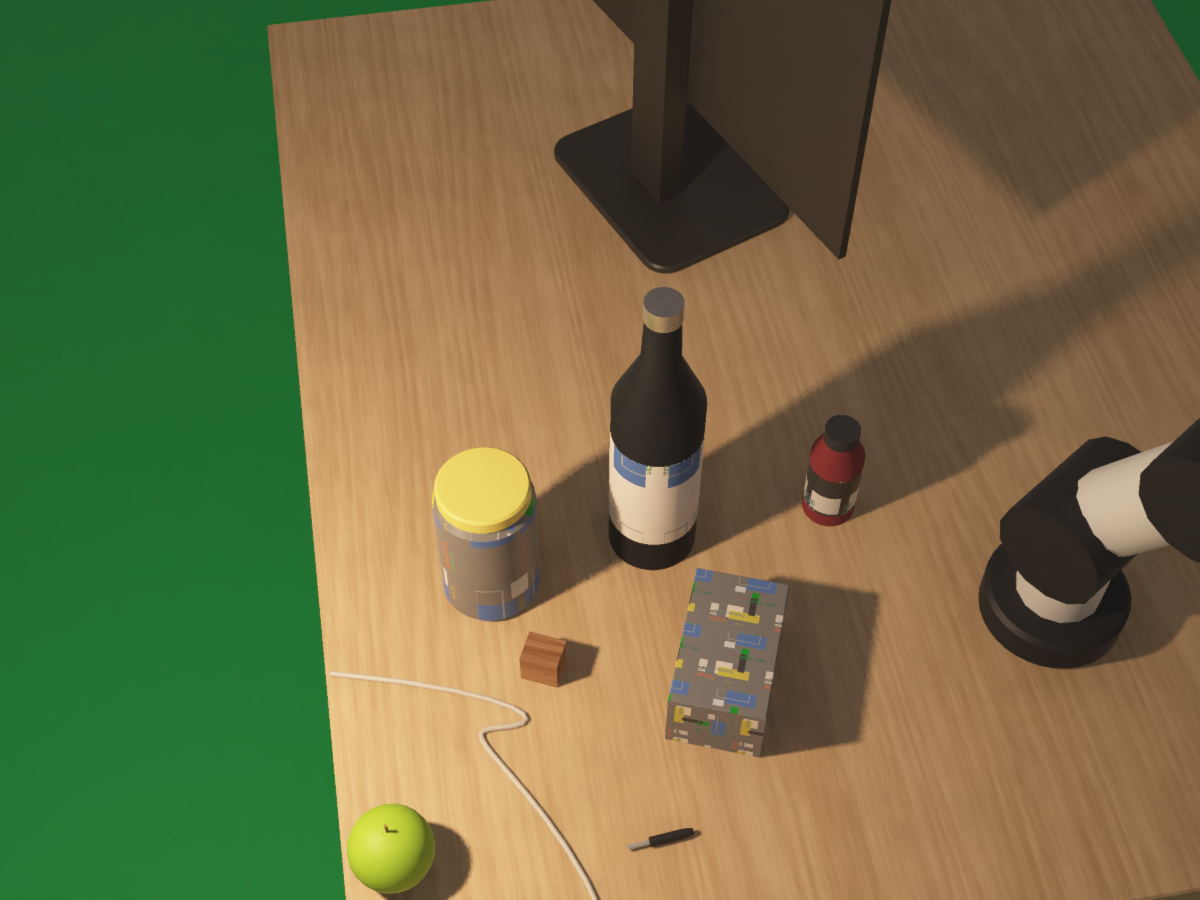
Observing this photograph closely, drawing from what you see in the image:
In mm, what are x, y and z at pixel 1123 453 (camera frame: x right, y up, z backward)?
(405, -3, -1274)

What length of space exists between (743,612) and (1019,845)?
276 mm

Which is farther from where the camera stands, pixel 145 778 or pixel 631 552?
pixel 145 778

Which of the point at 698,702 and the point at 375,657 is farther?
the point at 375,657

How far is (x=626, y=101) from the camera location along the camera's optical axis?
1.777 m

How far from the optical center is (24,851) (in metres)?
2.202

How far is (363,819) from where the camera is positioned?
48.13 inches

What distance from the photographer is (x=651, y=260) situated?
162.3cm

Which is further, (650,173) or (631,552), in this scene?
(650,173)

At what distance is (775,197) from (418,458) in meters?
0.472

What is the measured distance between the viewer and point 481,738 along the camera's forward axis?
4.318 ft

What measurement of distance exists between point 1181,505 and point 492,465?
0.515m

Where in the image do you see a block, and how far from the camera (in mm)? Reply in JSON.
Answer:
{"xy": [543, 659], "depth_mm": 1327}

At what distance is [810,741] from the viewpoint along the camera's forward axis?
1.320m

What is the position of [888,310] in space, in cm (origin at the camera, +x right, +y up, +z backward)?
(28.0, 13.5, -159.8)

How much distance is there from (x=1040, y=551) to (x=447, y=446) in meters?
0.535

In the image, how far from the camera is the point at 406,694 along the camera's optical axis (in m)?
1.344

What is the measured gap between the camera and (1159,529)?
1.153 meters
